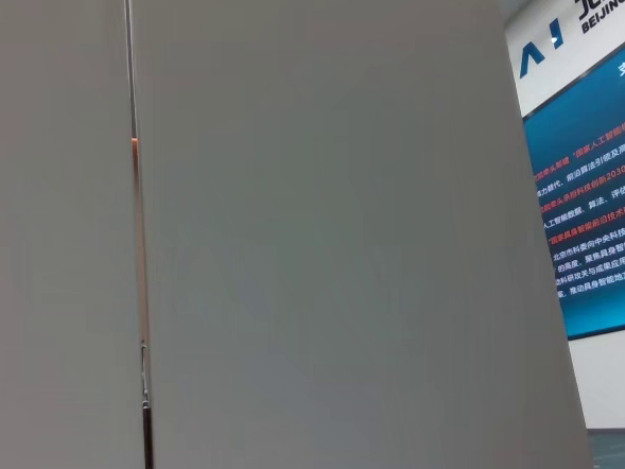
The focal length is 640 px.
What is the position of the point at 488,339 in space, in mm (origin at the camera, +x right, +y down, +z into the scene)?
(156, 93, 570)

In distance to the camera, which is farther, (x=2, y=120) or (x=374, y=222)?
(x=374, y=222)

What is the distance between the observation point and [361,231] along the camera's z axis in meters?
0.55

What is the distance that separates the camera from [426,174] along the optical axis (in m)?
0.59

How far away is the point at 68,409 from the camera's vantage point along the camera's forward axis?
1.383ft

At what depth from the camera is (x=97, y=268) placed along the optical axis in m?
0.45

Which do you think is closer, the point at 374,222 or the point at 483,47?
the point at 374,222

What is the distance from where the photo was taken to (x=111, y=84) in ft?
1.61

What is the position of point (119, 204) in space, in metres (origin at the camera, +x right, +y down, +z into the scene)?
(-0.140, -0.022, 0.470)

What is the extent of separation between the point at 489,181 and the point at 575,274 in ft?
20.26

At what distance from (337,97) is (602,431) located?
5.74 m

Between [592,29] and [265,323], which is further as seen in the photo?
[592,29]

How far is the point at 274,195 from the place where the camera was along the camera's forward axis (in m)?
0.52

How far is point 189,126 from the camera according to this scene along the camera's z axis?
508 mm

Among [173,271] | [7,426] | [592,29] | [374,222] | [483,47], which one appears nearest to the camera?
[7,426]

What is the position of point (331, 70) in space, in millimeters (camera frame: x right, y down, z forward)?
(17, -147, 576)

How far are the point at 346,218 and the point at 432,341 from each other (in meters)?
0.13

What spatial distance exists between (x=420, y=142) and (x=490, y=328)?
180 mm

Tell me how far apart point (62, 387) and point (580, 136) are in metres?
6.30

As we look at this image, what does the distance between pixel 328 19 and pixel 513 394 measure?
1.228 ft

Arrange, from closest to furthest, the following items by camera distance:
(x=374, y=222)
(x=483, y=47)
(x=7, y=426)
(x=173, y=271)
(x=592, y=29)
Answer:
(x=7, y=426) → (x=173, y=271) → (x=374, y=222) → (x=483, y=47) → (x=592, y=29)

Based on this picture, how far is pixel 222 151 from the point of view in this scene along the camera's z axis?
513 millimetres

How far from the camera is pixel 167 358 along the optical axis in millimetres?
454
